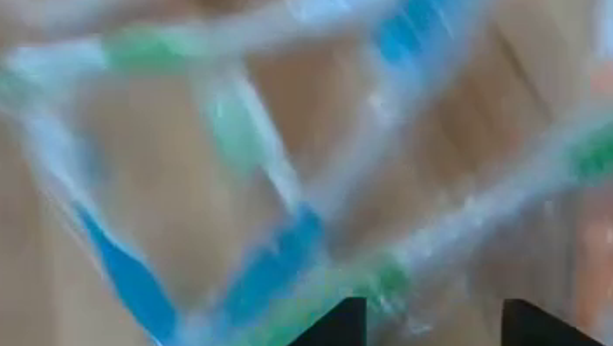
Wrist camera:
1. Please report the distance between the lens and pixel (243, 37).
Somewhere near 7.2 in.
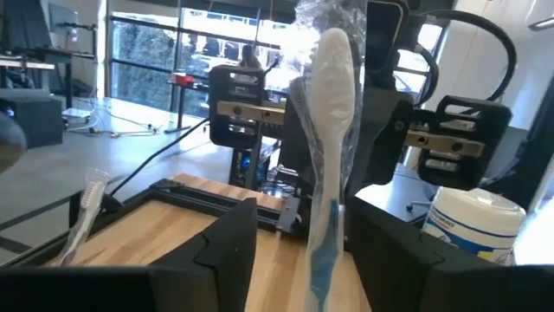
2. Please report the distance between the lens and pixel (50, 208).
Somewhere near 75.7 in.
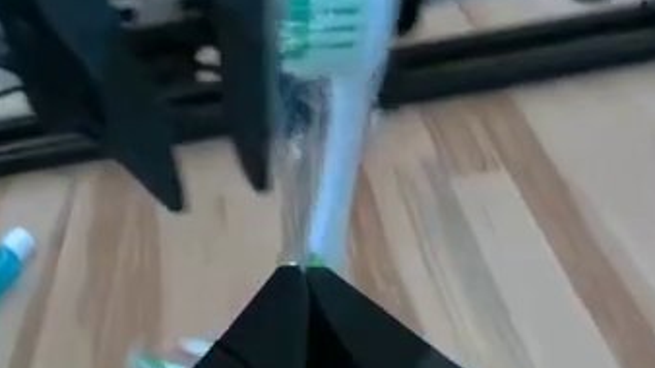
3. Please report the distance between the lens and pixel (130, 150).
Somewhere near 6.0 in.
